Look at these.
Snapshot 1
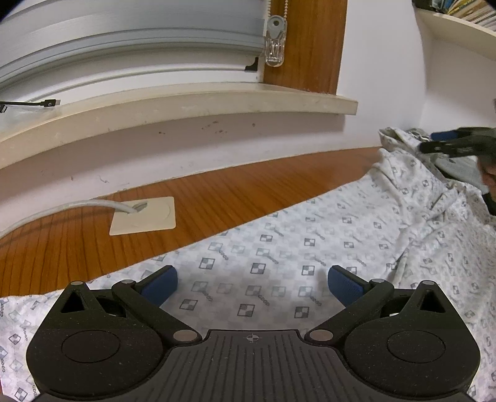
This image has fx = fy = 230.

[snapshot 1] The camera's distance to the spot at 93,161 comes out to 212 mm.
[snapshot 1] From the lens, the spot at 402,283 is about 147 mm away.
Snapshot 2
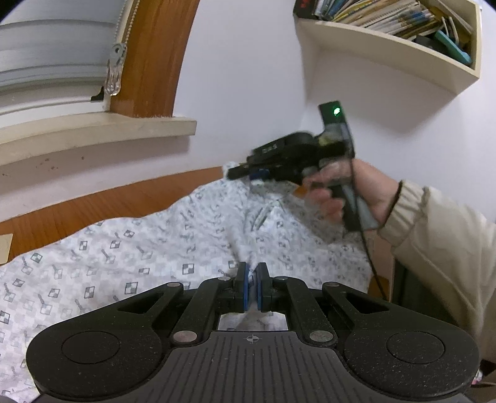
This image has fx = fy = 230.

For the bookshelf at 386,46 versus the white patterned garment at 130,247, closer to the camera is the white patterned garment.
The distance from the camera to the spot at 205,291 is 88 mm.
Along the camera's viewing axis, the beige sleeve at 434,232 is 223 mm out.
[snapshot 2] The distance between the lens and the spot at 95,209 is 265 mm.
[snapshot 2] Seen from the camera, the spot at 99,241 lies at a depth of 201 mm.
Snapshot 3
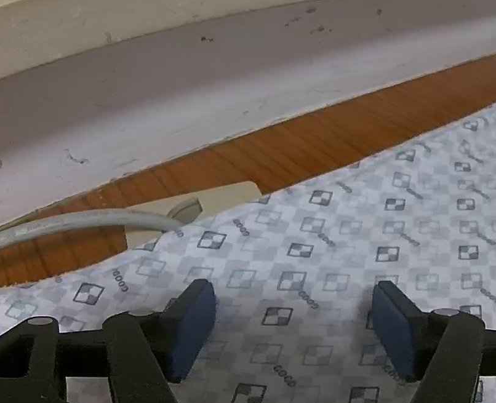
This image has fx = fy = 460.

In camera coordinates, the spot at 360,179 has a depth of 214 mm.
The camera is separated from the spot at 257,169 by 245 mm.
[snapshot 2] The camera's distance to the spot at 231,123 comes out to 522 mm.
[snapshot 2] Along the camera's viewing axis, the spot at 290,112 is 742 mm out.
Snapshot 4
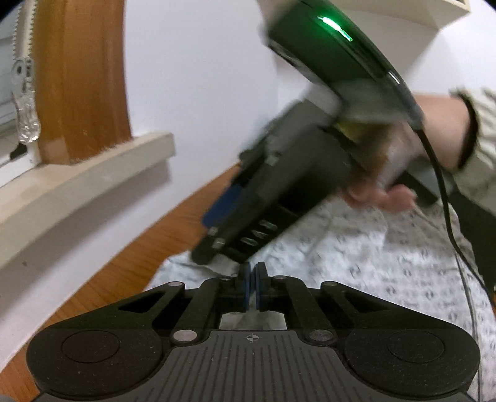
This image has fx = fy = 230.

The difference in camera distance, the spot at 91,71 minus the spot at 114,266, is -71 mm.
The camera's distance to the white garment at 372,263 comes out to 197 mm.
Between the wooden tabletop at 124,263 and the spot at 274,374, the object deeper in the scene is the wooden tabletop at 124,263.
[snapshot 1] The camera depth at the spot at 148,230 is 203 mm.
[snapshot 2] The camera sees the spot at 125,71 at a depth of 279 mm.
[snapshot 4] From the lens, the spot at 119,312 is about 64 mm away.
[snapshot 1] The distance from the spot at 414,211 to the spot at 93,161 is 383 mm.
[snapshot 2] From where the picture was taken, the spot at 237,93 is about 491 mm away.
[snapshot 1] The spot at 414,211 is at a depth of 238 mm.
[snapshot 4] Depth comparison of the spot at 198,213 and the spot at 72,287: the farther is the spot at 198,213.
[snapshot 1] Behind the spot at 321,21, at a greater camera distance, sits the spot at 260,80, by 121 mm.
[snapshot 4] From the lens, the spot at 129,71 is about 195 mm away.
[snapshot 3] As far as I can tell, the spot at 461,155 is 229 mm from the camera.
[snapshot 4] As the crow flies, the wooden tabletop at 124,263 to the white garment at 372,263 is 253 mm.
